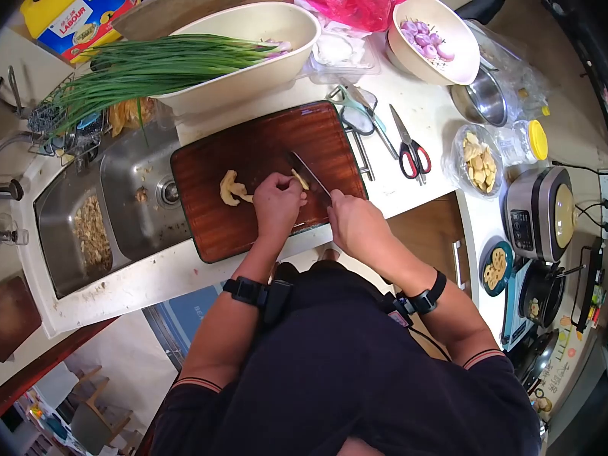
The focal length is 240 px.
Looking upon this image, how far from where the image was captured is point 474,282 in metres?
0.57

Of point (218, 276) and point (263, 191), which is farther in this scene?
point (218, 276)

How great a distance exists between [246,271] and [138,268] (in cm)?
32.6

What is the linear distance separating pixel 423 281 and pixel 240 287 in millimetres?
267

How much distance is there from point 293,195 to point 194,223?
0.713 ft

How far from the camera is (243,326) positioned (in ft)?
0.99

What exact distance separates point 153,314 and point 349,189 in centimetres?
147.2

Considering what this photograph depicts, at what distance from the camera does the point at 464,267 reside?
634mm

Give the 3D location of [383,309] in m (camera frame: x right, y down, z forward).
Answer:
(0.124, 0.125, 0.333)

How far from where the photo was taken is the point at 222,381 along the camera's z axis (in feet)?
0.79

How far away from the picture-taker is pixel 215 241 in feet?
1.48

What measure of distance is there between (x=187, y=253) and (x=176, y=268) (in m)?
0.05

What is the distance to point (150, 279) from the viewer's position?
45.8 cm

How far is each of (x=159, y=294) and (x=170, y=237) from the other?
0.694 feet

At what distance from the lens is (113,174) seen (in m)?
0.49

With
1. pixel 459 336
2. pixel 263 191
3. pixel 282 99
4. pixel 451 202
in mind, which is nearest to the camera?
pixel 459 336

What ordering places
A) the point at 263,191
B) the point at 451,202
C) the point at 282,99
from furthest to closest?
the point at 451,202 → the point at 282,99 → the point at 263,191

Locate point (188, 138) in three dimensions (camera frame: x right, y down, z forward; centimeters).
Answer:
(-25.4, -20.0, 44.8)

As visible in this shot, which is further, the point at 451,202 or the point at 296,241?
the point at 451,202

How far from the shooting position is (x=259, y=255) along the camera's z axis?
1.157 feet

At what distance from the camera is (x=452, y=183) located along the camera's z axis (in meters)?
0.50

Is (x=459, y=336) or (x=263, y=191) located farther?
(x=263, y=191)

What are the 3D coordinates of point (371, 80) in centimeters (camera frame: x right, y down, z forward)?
(16.8, -36.2, 47.7)
